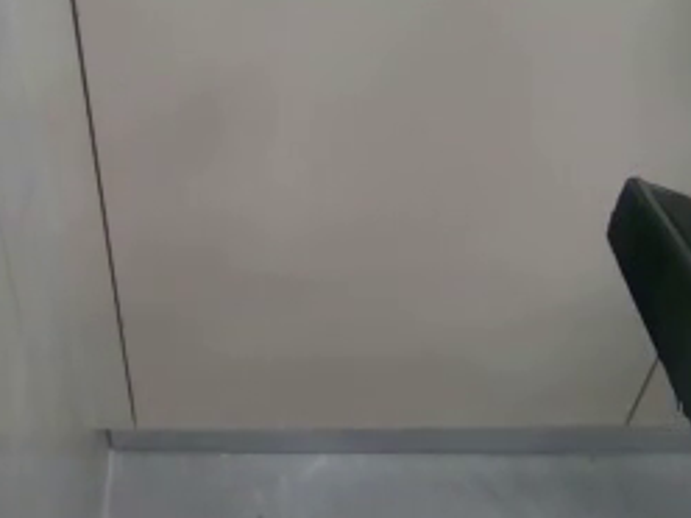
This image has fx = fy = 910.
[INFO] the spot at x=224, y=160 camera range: 54.5 cm
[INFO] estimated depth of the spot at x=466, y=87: 52.7 cm
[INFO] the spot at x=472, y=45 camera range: 50.8 cm
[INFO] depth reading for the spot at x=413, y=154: 55.8 cm
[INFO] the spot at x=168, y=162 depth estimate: 54.2 cm
